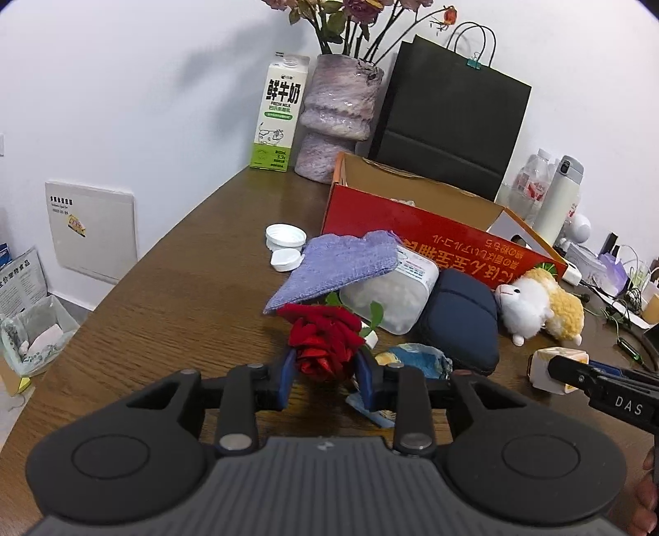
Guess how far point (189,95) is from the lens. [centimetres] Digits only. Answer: 56.8
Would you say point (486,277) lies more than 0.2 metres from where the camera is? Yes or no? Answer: yes
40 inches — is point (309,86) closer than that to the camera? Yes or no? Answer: yes
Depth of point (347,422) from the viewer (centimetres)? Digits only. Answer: 16.4
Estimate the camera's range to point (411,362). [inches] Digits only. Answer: 7.4
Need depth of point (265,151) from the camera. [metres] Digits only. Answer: 0.539
